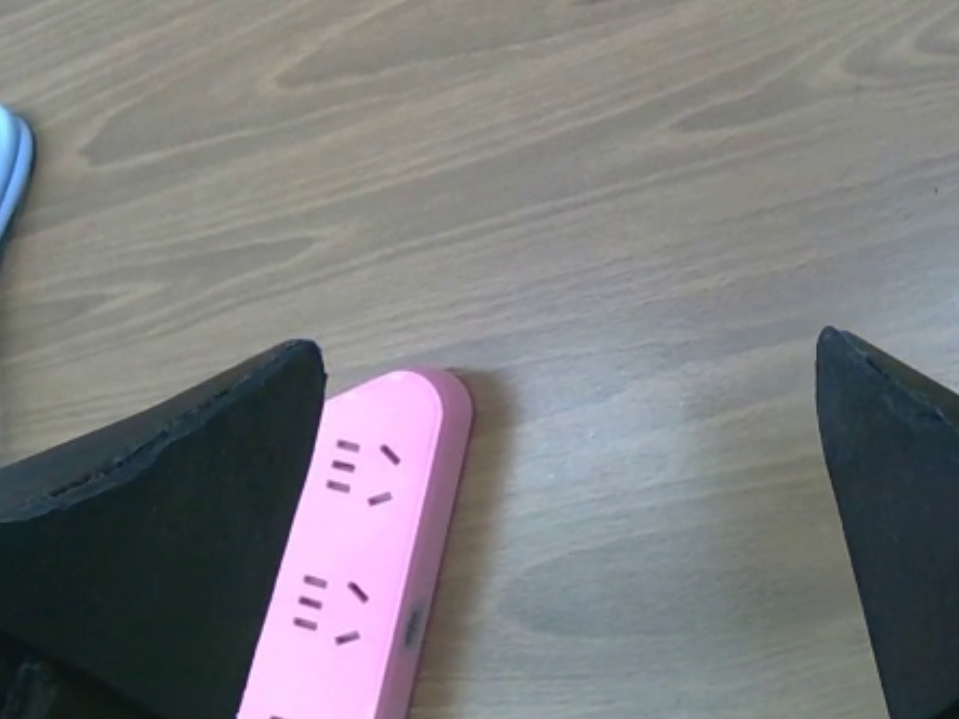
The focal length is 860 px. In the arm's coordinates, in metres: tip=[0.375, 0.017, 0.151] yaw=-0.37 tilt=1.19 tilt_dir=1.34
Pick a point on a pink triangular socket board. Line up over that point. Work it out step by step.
Pink triangular socket board: pixel (335, 666)
Going straight down, the gripper lands at: (723, 417)
Error right in the picture ≈ -0.114 m
Error up in the picture ≈ -0.071 m
Picture right, in the arm's axes = (cos(yaw), sin(yaw)) = (cos(-0.37), sin(-0.37)) = (0.932, -0.362)
Picture up, in the arm's axes = (-sin(yaw), cos(yaw)) = (0.362, 0.932)
Move = error right * picture right + error up * picture up = -0.114 * (0.932, -0.362) + (-0.071) * (0.362, 0.932) = (-0.132, -0.025) m
New position = tip + move = (0.375, 0.017) + (-0.132, -0.025) = (0.243, -0.008) m
Distance to move = sqrt((-0.132)^2 + (-0.025)^2) = 0.134 m
Lined up before moving (within 0.02 m)? 0.134 >= 0.02, so no
